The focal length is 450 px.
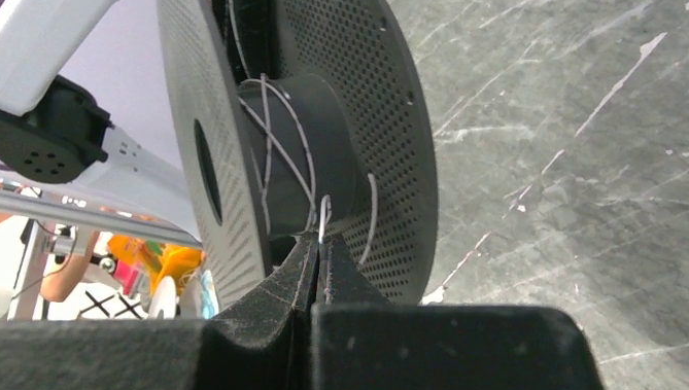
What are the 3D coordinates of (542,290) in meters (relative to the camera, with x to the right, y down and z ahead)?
(0.165, 0.080, 0.374)

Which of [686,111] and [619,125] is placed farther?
[619,125]

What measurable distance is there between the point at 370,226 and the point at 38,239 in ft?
3.408

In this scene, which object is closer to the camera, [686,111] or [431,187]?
[431,187]

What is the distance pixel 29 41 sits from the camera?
13.81 inches

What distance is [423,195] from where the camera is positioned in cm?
16.3

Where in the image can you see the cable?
(322, 216)

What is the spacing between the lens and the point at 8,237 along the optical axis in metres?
2.712

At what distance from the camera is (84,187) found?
0.488 metres

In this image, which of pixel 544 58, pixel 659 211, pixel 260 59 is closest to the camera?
pixel 260 59

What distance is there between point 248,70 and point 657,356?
0.326 m

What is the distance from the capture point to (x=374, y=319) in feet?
0.110

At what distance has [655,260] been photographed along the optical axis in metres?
0.312

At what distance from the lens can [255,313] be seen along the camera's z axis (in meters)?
0.080

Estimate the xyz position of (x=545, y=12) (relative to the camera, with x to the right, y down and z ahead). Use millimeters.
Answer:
(201, -183, 441)

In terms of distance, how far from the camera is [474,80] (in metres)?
0.498

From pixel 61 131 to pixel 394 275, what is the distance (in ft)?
1.274

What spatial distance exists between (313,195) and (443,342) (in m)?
0.174
